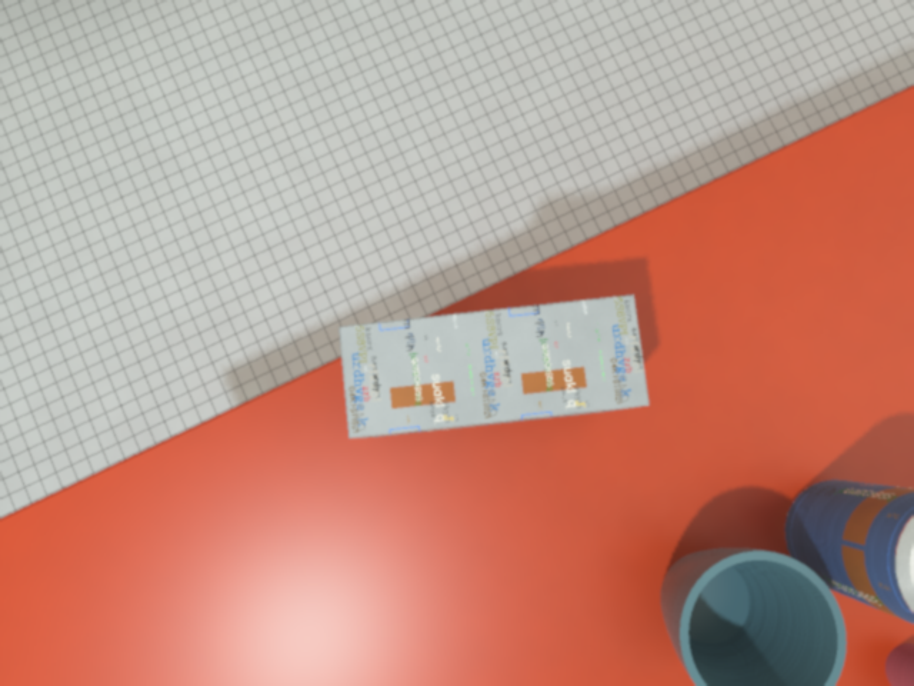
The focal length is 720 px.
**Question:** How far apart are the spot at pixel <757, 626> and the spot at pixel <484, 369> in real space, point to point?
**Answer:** around 9.4 in

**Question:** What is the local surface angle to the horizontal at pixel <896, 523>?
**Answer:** around 90°

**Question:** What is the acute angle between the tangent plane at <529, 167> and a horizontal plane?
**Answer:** around 0°

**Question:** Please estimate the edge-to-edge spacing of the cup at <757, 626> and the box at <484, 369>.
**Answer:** around 3.5 in

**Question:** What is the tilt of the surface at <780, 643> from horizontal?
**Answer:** around 80°

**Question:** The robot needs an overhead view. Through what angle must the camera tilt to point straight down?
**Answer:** around 7°

